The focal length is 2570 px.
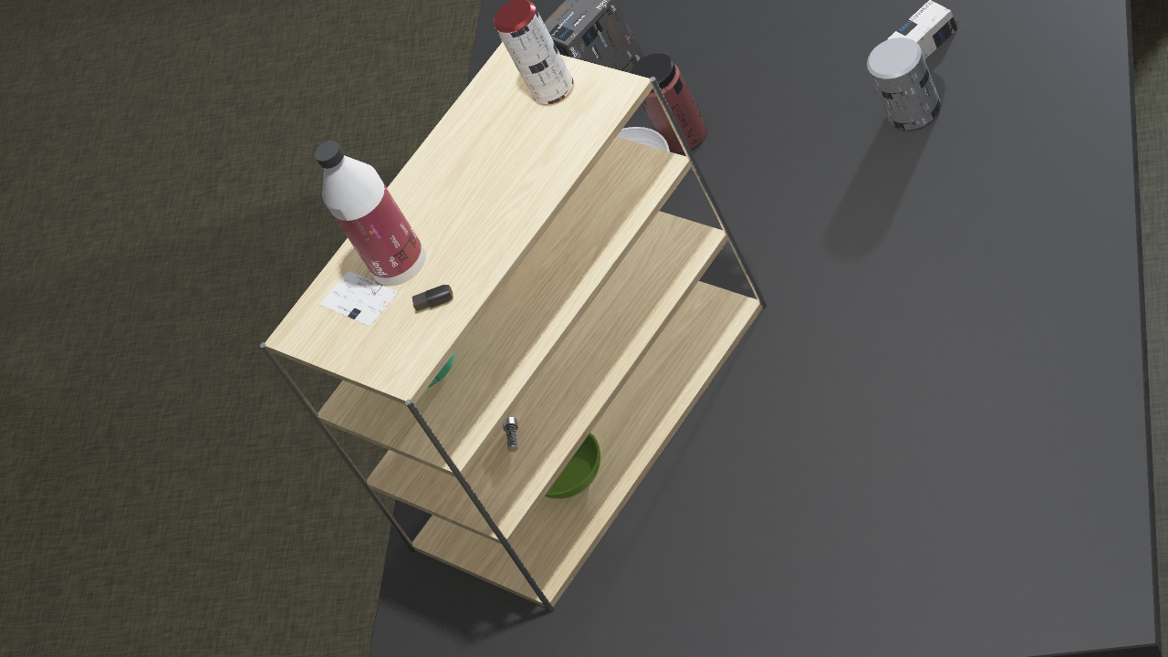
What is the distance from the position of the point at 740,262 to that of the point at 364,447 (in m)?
1.48

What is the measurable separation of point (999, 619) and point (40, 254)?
2867 millimetres

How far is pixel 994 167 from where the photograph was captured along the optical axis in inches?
132.28

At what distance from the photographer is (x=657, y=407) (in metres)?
3.30

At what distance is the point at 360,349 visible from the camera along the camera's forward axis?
2936 mm

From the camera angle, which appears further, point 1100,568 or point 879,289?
point 879,289

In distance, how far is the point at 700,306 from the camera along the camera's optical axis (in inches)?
133.09

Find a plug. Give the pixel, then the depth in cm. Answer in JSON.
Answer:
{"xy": [432, 297], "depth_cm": 292.3}

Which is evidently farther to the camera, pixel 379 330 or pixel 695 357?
pixel 695 357

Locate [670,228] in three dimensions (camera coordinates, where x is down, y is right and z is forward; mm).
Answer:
(-128, 110, 3284)

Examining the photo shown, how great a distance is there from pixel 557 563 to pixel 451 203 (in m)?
0.49

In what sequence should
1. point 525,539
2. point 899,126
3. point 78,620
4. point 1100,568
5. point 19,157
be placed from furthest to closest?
point 19,157
point 78,620
point 899,126
point 525,539
point 1100,568

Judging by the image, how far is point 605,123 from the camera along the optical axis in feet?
9.91

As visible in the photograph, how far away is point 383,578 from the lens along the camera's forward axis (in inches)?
129.96

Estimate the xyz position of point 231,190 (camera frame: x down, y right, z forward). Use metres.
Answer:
(-0.279, -0.711, 5.176)

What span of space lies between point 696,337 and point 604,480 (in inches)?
9.35

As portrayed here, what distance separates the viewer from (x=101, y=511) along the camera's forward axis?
4742 mm

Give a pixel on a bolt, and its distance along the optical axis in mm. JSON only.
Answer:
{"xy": [511, 432], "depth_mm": 3146}

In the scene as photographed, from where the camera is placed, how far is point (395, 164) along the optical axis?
5.04 metres
